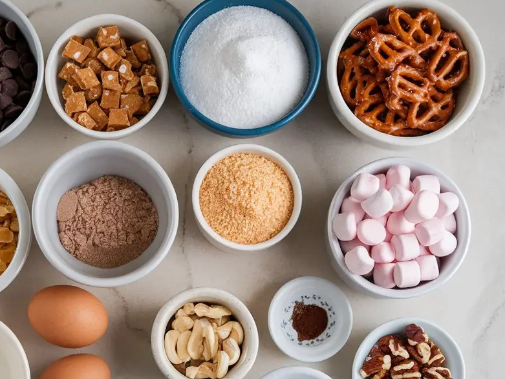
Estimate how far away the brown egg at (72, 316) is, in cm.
56.1
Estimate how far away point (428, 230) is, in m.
0.567
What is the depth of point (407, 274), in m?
0.570
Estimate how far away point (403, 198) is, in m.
0.566
